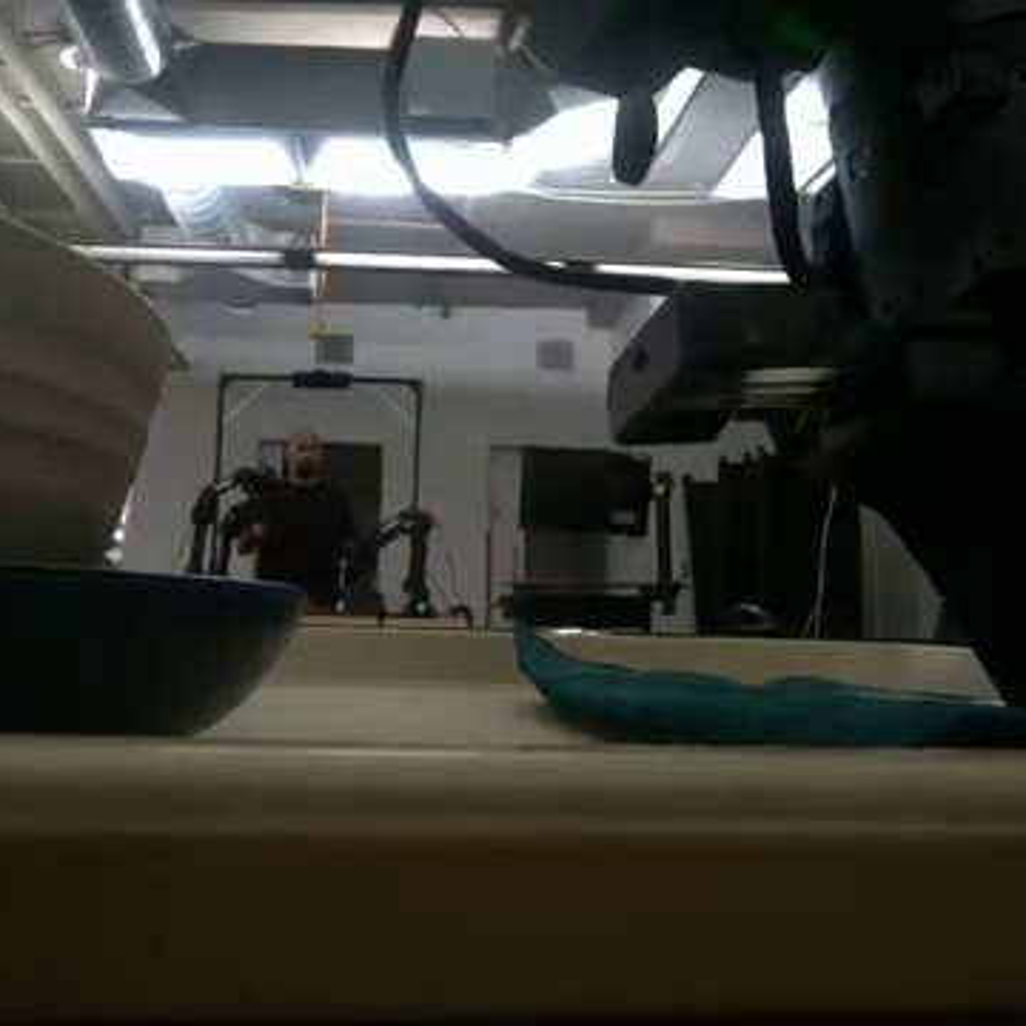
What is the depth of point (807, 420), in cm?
27.4
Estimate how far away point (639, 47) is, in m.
0.212
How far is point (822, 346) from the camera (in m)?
0.179
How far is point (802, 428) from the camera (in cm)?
27.8
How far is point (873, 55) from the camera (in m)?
0.222
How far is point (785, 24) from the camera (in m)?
0.205
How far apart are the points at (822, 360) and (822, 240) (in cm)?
9.1
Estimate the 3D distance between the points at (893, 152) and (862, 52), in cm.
2.9
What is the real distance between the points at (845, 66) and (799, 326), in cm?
9.7
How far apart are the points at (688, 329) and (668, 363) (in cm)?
0.8
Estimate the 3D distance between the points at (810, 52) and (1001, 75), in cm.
3.9
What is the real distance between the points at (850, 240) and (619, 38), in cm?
8.8
